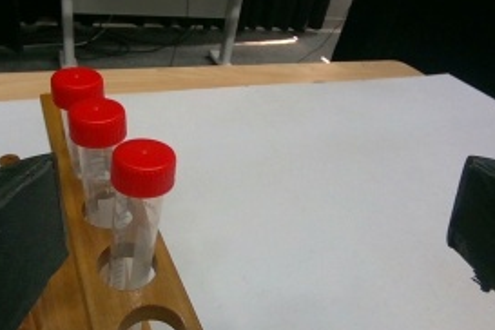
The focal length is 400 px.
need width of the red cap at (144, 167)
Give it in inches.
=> It measures about 0.8 in.
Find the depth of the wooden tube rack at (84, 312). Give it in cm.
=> Close to 14.1 cm.
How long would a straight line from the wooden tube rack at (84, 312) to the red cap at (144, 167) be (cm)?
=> 6.2 cm or so.
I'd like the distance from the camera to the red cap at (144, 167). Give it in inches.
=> Looks like 4.8 in.
